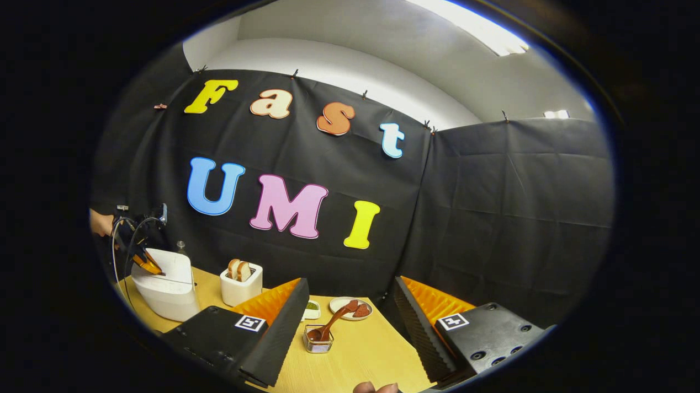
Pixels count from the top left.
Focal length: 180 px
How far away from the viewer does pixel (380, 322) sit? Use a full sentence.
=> Judging by eye, pixel (380, 322) is 55.7cm from the camera.
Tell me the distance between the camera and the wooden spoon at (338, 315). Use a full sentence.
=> The camera is separated from the wooden spoon at (338, 315) by 42.0cm.
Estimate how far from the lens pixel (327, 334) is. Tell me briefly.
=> The range from the camera to pixel (327, 334) is 37.3cm.
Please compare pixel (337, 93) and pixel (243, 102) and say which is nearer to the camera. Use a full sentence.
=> Between pixel (337, 93) and pixel (243, 102), the one that comes first in depth is pixel (243, 102).
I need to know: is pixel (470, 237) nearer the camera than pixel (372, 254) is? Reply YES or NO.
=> YES
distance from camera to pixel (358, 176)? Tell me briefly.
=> Pixel (358, 176) lies at roughly 102.8cm from the camera.
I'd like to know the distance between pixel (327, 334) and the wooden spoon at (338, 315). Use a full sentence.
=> In the real scene, pixel (327, 334) and the wooden spoon at (338, 315) are separated by 8.5cm, point to point.
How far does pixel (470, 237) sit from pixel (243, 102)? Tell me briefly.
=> Pixel (470, 237) lies at a distance from pixel (243, 102) of about 156.0cm.
